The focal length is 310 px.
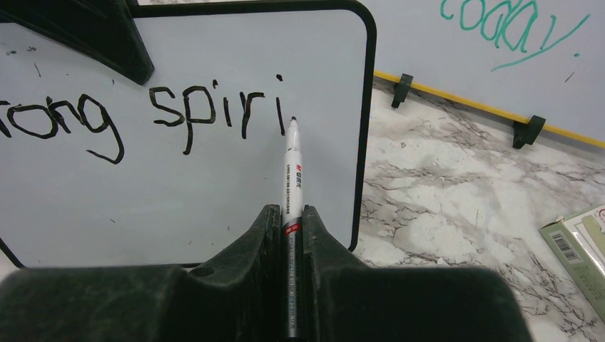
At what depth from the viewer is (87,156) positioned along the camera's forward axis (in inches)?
8.29

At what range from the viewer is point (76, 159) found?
0.692ft

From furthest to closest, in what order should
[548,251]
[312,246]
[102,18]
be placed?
1. [548,251]
2. [102,18]
3. [312,246]

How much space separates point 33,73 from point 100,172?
2.81 inches

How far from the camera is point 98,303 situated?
0.106 feet

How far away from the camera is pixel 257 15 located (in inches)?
6.72

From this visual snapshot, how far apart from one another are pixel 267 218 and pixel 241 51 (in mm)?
111

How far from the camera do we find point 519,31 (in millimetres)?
313

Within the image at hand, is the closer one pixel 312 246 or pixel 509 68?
pixel 312 246

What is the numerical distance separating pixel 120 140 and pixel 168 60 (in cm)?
6.8

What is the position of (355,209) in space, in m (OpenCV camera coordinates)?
(0.043, 0.030, 0.260)

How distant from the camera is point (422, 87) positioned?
1.189 ft

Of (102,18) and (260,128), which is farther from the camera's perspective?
(260,128)

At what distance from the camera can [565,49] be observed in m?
0.31

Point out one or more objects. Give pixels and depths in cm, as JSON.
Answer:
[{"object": "whiteboard", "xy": [178, 193], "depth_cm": 23.5}, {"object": "white marker", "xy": [292, 172], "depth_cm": 14.9}]

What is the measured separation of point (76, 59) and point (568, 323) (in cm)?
44.7

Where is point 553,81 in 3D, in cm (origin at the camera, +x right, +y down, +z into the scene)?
(26.3, -9.6, 32.1)

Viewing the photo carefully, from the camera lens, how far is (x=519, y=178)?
1.133ft
